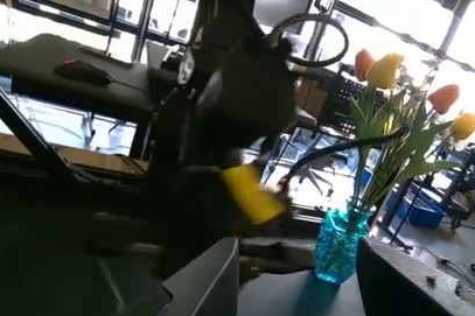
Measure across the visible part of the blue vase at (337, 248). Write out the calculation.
True size ≈ 12.5 cm
Edge pixels: (326, 280), (354, 202)
Apparent size = √((354 - 326)² + (280 - 202)²) = 83 px
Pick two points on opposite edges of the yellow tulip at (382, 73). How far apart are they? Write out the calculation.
True size ≈ 3.8 cm
Edge pixels: (378, 86), (389, 54)
Apparent size = √((389 - 378)² + (86 - 54)²) = 34 px
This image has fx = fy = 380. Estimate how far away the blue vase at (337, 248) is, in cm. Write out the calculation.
Depth = focal length · true size / apparent size = 380 · 12.5 / 83 = 57.2 cm
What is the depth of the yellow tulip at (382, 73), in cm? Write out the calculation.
Depth = focal length · true size / apparent size = 380 · 3.8 / 34 = 42.5 cm
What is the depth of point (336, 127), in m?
2.498
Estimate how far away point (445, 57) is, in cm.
413.8
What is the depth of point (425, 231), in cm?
378.2
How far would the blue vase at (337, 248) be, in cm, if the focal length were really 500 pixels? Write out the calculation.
Depth = focal length · true size / apparent size = 500 · 12.5 / 83 = 75.3 cm
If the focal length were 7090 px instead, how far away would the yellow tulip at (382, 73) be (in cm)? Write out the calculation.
Depth = focal length · true size / apparent size = 7090 · 3.8 / 34 = 792.4 cm
